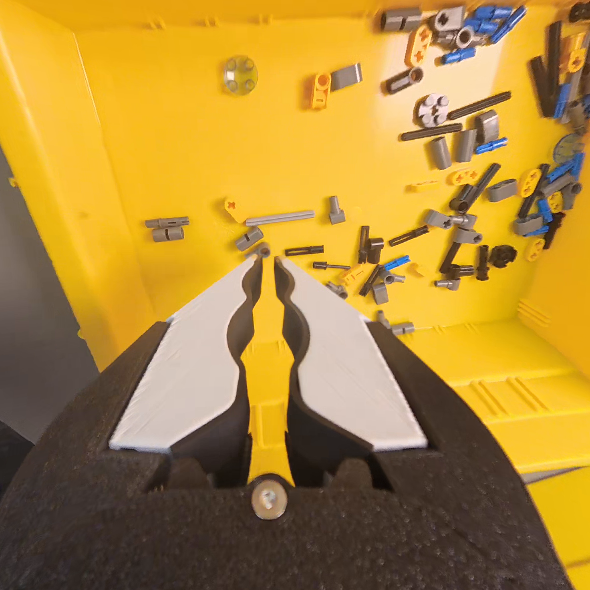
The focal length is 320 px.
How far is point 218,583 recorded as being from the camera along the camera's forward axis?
4.3 cm

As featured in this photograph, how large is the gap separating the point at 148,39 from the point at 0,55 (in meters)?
0.061

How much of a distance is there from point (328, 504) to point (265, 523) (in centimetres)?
1.0

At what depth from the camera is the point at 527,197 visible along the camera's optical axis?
0.656 feet

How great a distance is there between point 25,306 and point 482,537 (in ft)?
0.810

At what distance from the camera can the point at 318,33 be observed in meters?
0.146

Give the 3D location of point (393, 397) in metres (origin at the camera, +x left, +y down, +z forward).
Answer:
(-0.022, 0.023, 0.075)

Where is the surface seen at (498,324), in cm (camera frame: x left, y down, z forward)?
(-14.7, 2.1, 24.8)

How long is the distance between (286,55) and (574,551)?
0.334 metres

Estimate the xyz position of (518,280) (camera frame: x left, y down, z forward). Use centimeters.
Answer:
(-15.2, -1.0, 23.4)

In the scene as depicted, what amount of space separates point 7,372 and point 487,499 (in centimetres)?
28.5

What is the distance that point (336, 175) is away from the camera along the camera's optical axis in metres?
0.178

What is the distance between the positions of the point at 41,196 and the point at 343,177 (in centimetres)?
14.2

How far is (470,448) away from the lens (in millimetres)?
66

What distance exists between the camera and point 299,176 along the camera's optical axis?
6.90 inches

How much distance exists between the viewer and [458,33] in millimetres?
150

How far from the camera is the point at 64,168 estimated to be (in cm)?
12.4

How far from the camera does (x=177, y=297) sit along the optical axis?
0.201 meters
